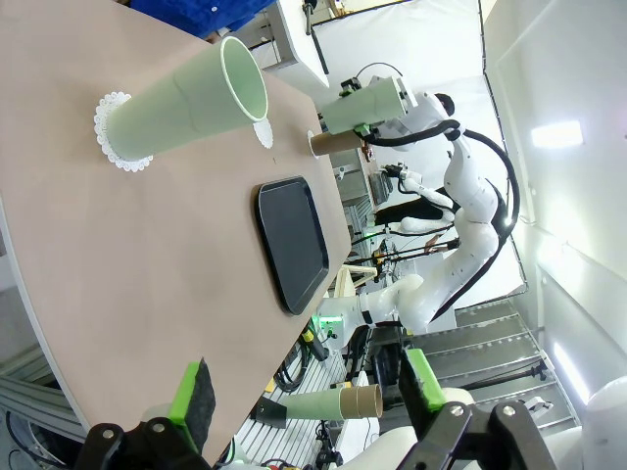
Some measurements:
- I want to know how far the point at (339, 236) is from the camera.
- Around 1259 millimetres.
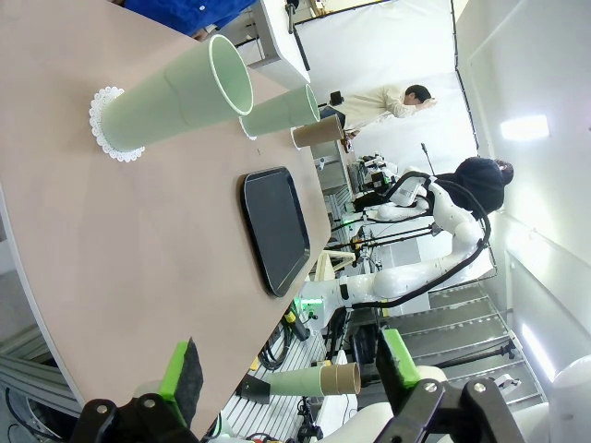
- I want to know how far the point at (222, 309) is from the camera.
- Around 494 millimetres.
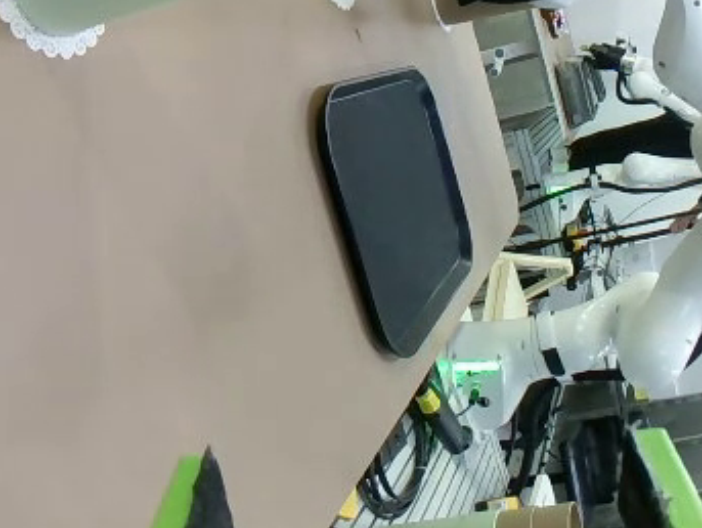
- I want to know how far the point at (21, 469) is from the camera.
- Around 296 millimetres.
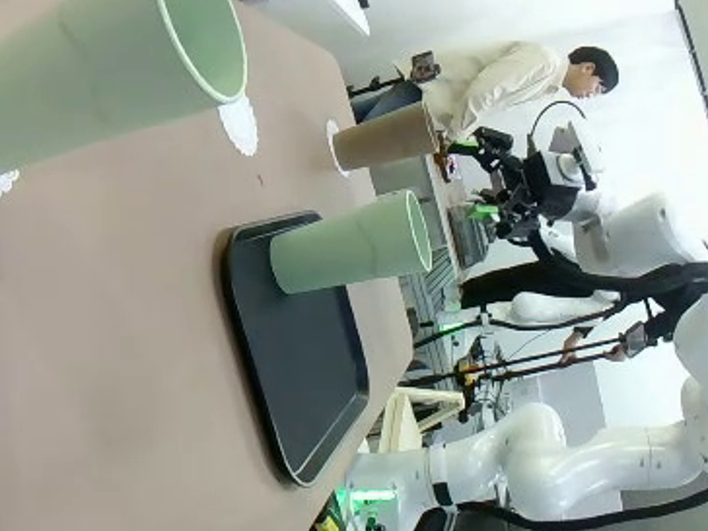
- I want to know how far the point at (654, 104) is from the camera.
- Around 3993 millimetres.
